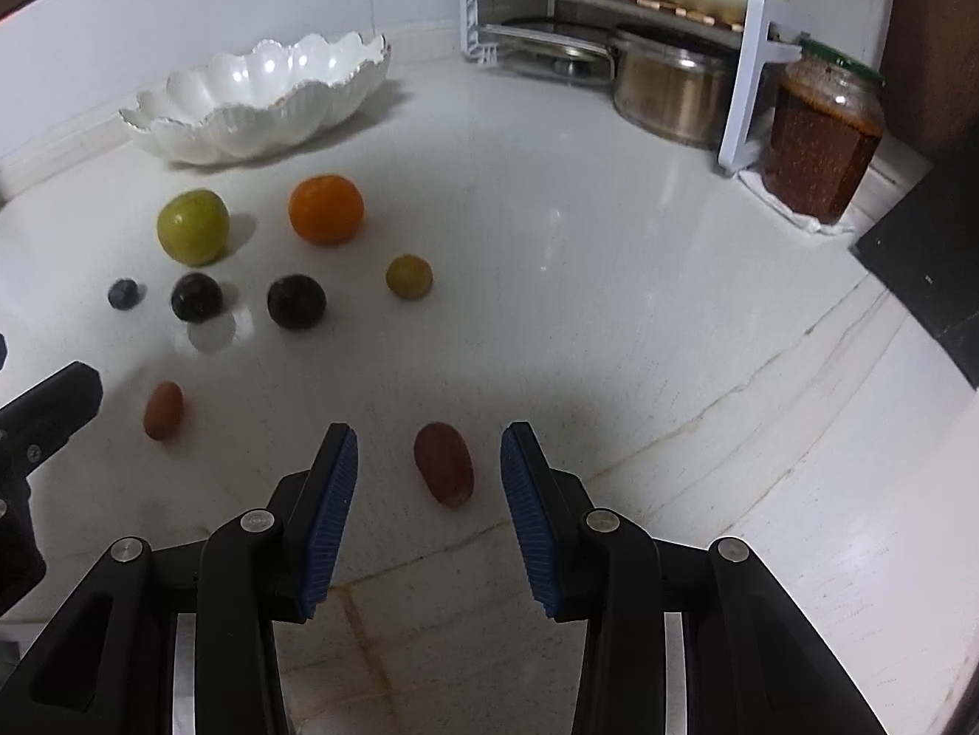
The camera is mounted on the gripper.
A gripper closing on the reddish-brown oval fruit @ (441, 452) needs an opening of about 18 mm.
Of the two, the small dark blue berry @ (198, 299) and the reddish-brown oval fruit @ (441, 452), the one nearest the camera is the reddish-brown oval fruit.
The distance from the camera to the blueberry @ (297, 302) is 208 mm.
